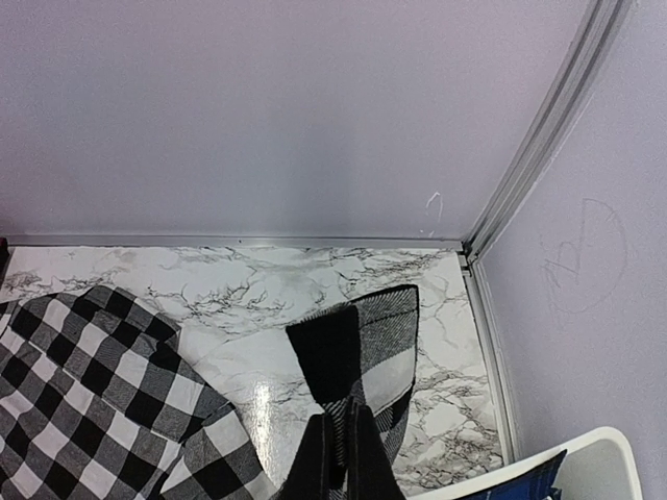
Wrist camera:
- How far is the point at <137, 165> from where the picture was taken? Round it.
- 41 centimetres
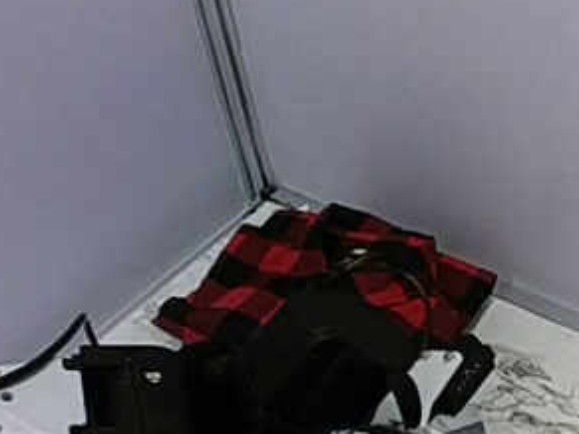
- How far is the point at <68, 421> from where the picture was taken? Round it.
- 30 centimetres
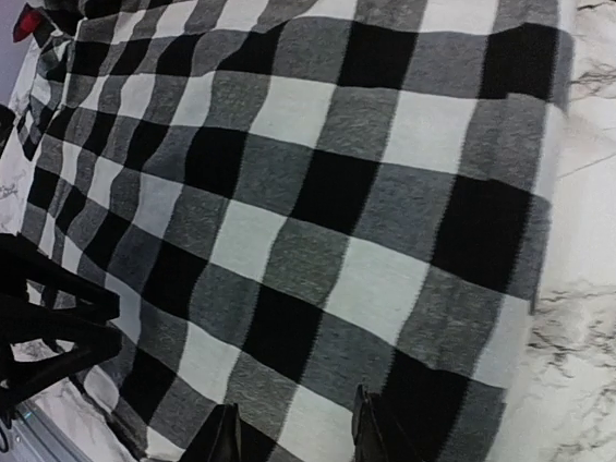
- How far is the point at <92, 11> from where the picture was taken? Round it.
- 29 centimetres
